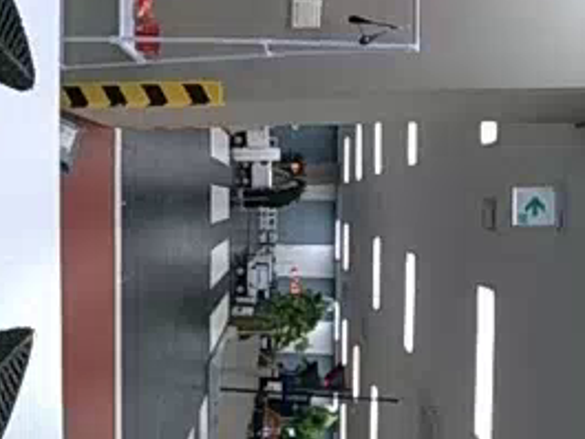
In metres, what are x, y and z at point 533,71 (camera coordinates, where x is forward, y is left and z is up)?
(2.042, -0.950, 0.594)

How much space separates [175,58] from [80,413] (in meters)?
2.051

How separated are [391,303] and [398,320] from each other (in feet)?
1.431

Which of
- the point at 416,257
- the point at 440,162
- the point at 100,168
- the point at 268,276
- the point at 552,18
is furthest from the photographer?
the point at 268,276

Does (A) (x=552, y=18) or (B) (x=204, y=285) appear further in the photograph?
(B) (x=204, y=285)

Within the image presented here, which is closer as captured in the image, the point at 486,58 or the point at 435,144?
the point at 486,58

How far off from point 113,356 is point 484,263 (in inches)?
118.45

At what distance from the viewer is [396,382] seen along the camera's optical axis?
720.6 cm

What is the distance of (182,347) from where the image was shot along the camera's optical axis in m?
5.022

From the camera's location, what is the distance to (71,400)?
2.505m

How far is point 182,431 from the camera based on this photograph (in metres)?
5.020

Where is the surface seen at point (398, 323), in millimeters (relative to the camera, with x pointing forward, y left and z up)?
(7212, -1491, -1494)

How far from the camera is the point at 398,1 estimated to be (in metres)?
2.044

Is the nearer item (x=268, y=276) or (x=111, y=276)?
(x=111, y=276)

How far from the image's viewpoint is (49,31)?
0.537m

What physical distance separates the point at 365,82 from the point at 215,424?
19.646ft

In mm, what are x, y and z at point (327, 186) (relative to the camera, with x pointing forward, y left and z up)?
(11109, -761, 757)

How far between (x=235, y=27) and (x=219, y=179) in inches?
215.87

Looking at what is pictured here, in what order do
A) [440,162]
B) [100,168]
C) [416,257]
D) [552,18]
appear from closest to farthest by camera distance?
1. [552,18]
2. [100,168]
3. [440,162]
4. [416,257]

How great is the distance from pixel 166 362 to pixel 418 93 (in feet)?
11.338

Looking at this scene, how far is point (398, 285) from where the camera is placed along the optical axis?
7219 millimetres

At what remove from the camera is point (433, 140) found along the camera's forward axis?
5.588 m

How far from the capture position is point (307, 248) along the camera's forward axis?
435.98 inches
